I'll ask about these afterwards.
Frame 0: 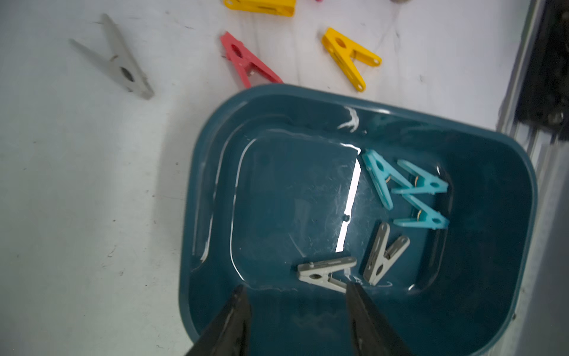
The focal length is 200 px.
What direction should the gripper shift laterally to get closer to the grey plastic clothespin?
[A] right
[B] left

[B]

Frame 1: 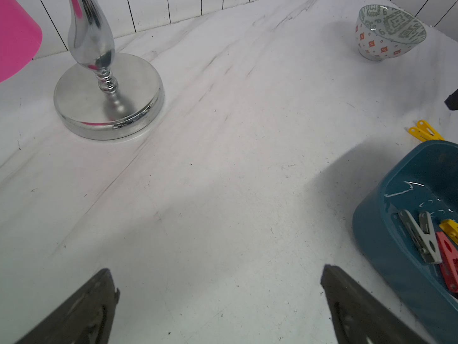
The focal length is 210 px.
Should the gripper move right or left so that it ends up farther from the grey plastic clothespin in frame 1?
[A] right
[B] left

[B]

